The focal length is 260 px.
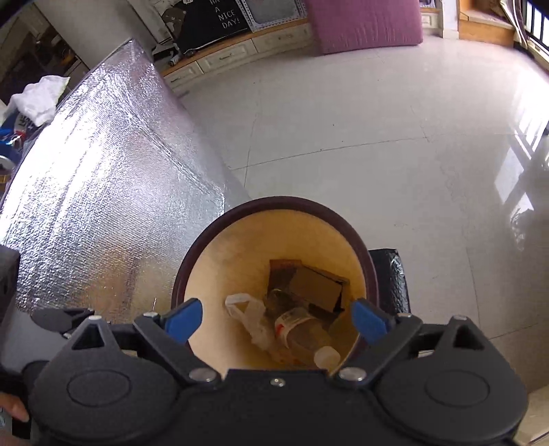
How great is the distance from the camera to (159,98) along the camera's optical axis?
391mm

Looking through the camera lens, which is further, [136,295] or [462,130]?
[462,130]

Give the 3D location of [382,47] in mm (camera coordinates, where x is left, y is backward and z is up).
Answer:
(-663, -1221, 1231)

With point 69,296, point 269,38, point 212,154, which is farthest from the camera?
point 269,38

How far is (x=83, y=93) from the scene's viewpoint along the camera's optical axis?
9.01 inches

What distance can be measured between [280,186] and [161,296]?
0.695 metres

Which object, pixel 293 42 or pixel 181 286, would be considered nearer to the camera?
pixel 181 286

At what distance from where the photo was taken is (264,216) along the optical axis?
0.296 m

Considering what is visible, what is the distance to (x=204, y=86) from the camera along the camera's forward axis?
5.455 ft

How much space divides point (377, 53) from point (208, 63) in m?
1.248

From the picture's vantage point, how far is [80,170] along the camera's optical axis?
23.8 cm

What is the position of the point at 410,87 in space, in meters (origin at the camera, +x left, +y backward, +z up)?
(-0.648, -0.995, 0.745)

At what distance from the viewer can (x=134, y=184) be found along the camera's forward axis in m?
0.329

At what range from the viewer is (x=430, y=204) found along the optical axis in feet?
2.426

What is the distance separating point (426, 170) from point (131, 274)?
92.7cm

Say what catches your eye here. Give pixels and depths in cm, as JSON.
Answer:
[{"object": "round dark-rimmed waste bin", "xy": [357, 247], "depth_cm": 25.2}]

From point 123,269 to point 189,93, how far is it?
189.4 centimetres

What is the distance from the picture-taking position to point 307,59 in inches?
54.03
